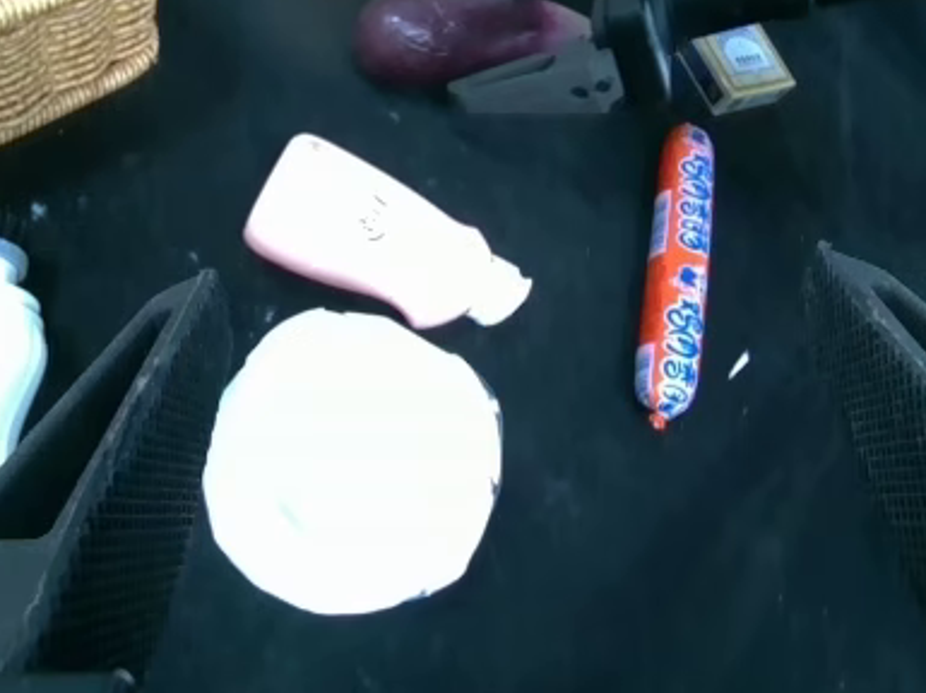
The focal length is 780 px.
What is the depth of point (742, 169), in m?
0.448
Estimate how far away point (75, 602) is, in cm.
7.3
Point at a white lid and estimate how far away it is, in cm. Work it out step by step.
Location: (501, 287)
Opposite edges: (484, 326), (513, 267)
Apparent size = √((513 − 484)² + (326 − 267)²) = 66 px
Actual size ≈ 2.8 cm
Distance = focal length × actual size / apparent size = 780 × 2.8 / 66 = 33.1 cm
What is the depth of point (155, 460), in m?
0.093
